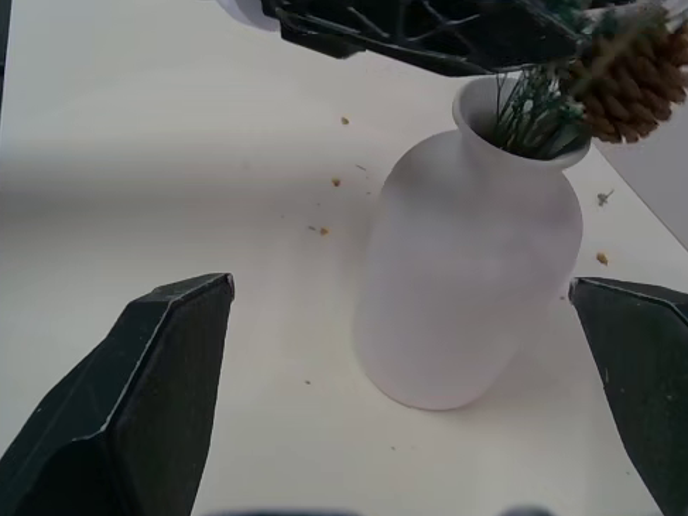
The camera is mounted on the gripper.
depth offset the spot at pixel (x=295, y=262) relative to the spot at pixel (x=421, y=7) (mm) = 178
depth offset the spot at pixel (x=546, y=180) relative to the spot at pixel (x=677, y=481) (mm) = 101
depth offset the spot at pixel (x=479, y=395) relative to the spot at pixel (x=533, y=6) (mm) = 139
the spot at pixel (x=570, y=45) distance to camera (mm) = 123
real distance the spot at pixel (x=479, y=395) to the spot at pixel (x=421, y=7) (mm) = 182
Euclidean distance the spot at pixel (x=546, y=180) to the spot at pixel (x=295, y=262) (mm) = 157
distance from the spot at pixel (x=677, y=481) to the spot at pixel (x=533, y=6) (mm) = 93
